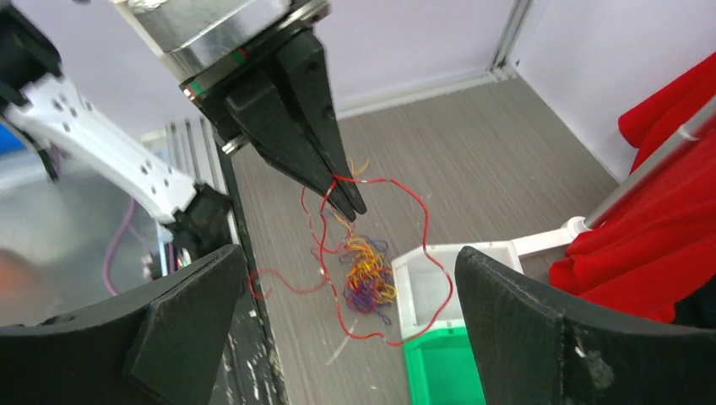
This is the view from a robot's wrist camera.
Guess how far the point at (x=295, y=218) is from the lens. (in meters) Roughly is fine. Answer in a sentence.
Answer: Looking through the camera, the point at (x=295, y=218) is about 0.65 meters away.
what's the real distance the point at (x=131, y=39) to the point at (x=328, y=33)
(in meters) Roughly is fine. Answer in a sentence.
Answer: The estimated distance from the point at (x=328, y=33) to the point at (x=131, y=39) is 0.35 meters.
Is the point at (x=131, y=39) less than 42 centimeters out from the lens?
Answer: no
